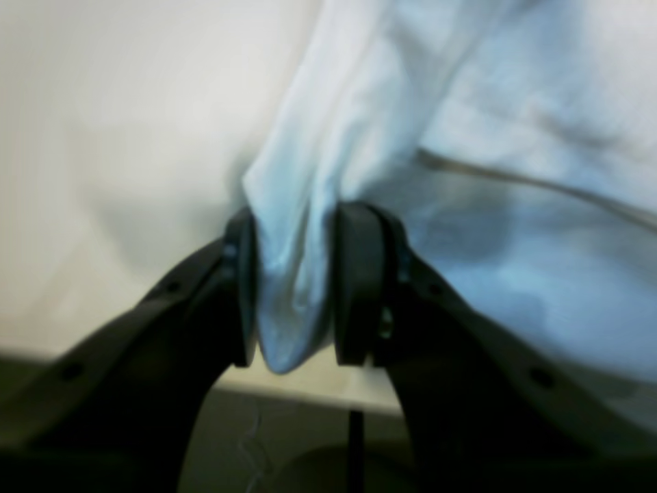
**Question:** checking depth order, point (30,295) or point (40,155) nearer the camera?
**Answer:** point (40,155)

**Question:** Which is nearer to us in this shot, point (377,261) or point (48,244)?
**Answer:** point (377,261)

**Question:** how far away is point (59,166) from the camera in this shot
Measure in m. Digits only.
**Answer:** 0.117

